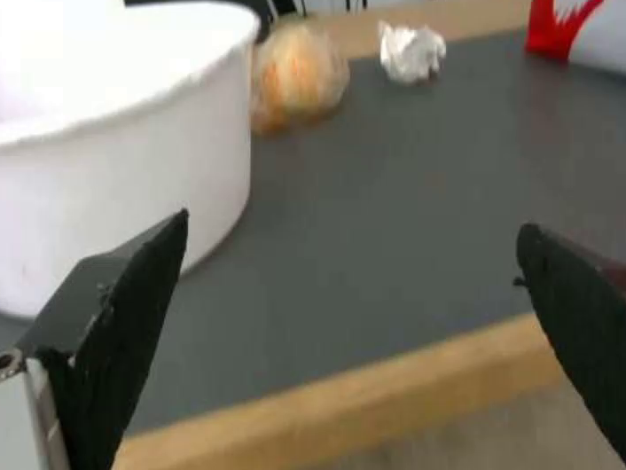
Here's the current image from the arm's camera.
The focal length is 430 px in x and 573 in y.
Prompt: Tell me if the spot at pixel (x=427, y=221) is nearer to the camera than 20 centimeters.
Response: No.

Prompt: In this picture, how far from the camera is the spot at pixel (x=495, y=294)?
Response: 23 centimeters.

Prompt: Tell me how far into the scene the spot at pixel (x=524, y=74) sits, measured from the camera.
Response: 46 centimeters.

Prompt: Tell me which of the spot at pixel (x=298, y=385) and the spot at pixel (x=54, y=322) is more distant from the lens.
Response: The spot at pixel (x=298, y=385).

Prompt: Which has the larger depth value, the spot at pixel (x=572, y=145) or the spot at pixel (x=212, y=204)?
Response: The spot at pixel (x=572, y=145).

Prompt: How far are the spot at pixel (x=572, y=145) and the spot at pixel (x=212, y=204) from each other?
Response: 28 centimeters.

